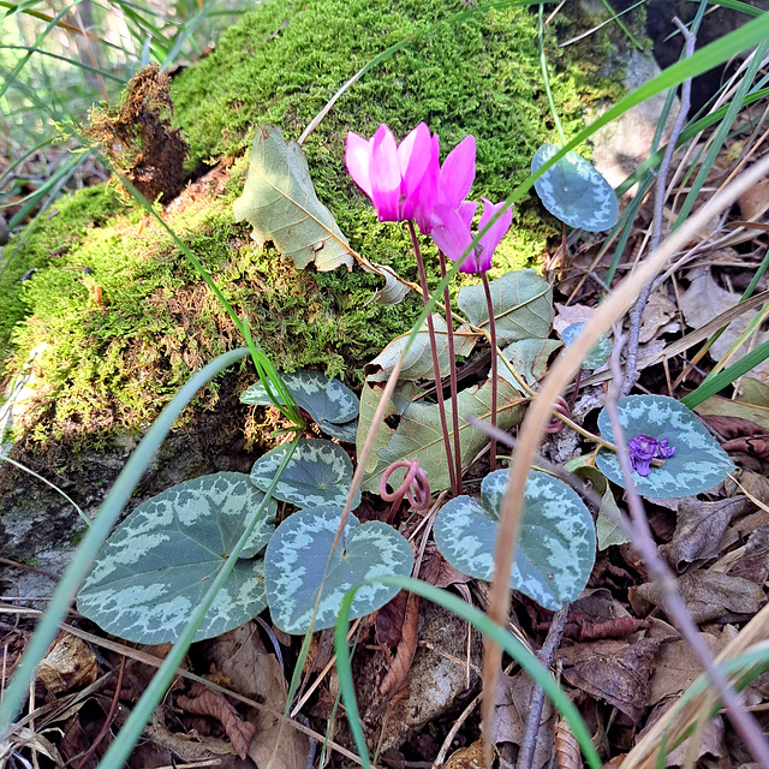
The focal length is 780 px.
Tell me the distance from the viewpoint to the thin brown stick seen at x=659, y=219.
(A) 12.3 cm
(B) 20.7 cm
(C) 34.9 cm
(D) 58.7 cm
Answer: (C) 34.9 cm
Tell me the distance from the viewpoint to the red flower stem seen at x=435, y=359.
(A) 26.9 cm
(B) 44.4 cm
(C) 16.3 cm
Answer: (A) 26.9 cm
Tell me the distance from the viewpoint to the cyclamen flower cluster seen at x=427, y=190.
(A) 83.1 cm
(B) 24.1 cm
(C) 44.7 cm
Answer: (B) 24.1 cm
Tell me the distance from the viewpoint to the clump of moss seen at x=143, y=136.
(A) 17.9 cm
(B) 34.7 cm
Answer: (B) 34.7 cm
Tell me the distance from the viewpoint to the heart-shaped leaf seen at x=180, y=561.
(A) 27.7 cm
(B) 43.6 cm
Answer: (A) 27.7 cm
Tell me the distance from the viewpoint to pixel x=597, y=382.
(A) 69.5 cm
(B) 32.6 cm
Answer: (B) 32.6 cm
